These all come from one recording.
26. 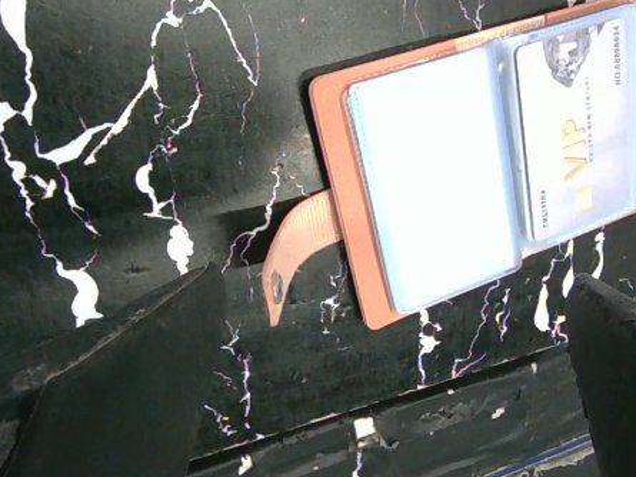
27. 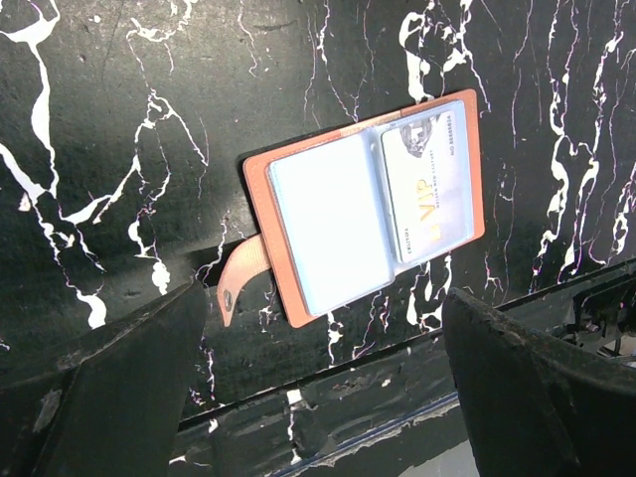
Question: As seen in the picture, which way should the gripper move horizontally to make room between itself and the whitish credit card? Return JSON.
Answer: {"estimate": "left"}

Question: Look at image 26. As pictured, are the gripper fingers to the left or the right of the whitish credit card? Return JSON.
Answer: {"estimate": "left"}

